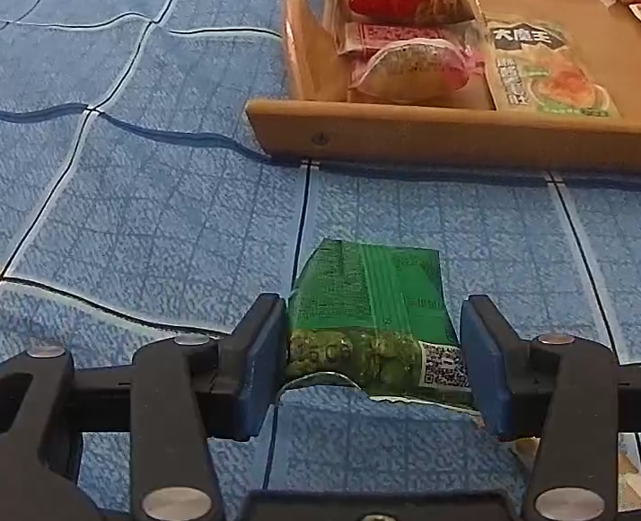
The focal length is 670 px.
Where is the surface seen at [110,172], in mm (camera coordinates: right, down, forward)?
(-87, -34, 269)

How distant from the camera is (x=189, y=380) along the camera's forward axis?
9.4 cm

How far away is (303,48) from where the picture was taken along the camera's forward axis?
0.988ft

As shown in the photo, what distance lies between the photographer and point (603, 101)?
309mm

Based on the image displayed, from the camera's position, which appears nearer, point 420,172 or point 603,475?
point 603,475

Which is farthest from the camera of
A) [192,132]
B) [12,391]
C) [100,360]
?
[192,132]

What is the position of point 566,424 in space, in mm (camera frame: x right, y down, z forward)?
(30, 21, 79)

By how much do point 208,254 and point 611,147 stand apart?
178 millimetres

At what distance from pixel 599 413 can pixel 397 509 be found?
3.2cm

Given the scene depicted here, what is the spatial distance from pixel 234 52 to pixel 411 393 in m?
0.257

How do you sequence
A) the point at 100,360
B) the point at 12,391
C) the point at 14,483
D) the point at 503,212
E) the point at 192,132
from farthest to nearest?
1. the point at 192,132
2. the point at 503,212
3. the point at 100,360
4. the point at 12,391
5. the point at 14,483

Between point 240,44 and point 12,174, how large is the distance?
5.87 inches

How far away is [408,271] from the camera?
6.29 inches

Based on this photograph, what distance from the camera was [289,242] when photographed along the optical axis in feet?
0.814

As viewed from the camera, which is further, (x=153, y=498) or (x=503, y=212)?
(x=503, y=212)

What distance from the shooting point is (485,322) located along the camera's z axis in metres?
0.123

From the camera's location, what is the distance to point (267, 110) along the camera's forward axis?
0.271 m

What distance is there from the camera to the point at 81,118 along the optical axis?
0.972 ft

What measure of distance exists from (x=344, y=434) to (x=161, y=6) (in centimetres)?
30.8

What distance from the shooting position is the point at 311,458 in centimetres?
18.2

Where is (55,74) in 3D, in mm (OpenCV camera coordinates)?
(-143, -94, 329)

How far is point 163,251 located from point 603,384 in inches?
7.07

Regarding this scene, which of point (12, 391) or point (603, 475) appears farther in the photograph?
point (12, 391)
